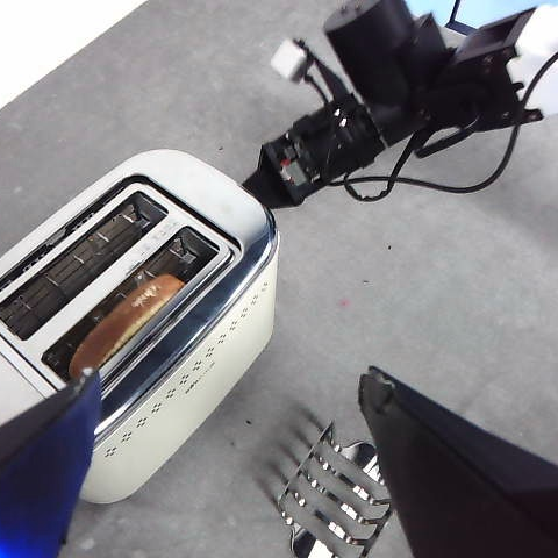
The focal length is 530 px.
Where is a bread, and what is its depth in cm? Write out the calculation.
Pixel: (135, 310)
Edge pixels: (69, 374), (171, 275)
Apparent span = √((171 − 69)² + (374 − 275)²) = 142 px
Actual span ≈ 9.7 cm
Depth = focal length × actual span / apparent span = 530 × 9.7 / 142 = 36.2 cm
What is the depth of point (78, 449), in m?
0.113
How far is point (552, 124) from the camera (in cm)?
66.7
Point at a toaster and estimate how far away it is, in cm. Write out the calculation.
Pixel: (163, 214)
Edge pixels: (30, 232), (209, 411)
Apparent span = √((209 − 30)² + (411 − 232)²) = 253 px
Actual span ≈ 21.1 cm
Depth = focal length × actual span / apparent span = 530 × 21.1 / 253 = 44.2 cm
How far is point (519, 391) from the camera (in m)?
0.501
